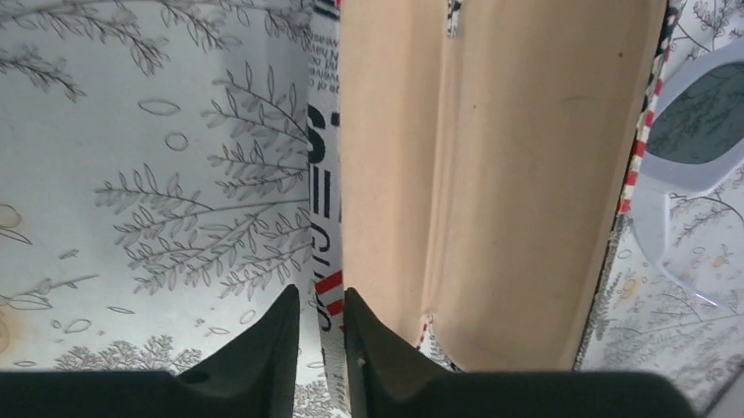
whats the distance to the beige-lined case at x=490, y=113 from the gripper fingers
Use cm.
8.8 cm
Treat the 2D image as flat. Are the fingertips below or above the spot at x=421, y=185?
below
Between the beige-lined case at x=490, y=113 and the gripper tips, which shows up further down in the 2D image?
the gripper tips
